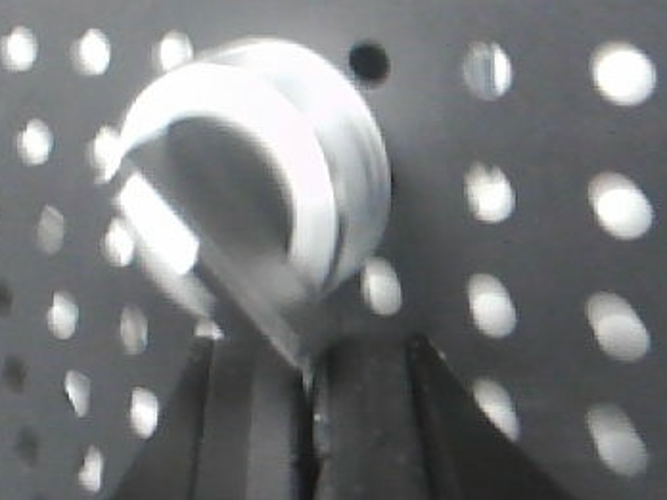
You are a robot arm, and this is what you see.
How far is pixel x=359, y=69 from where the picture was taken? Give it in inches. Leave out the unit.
5.2
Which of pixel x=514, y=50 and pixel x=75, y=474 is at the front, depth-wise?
pixel x=514, y=50
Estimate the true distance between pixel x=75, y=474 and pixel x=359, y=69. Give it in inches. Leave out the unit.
3.9
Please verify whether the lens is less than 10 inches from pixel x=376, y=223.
Yep
